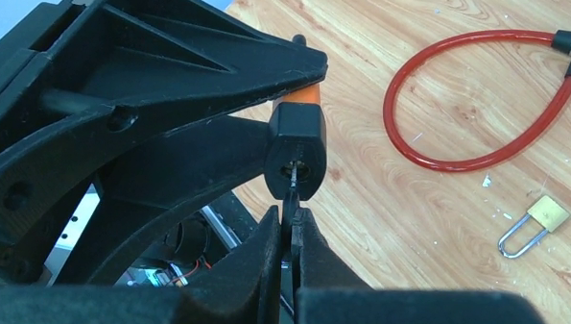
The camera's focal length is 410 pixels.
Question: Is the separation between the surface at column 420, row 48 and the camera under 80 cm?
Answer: Yes.

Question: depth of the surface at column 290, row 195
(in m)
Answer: 0.156

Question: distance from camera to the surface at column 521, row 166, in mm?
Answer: 425

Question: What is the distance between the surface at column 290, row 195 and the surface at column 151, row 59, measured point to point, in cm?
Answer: 6.9

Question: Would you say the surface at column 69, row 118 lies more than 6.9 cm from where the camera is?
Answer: Yes.

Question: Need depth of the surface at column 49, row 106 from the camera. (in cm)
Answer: 11.6

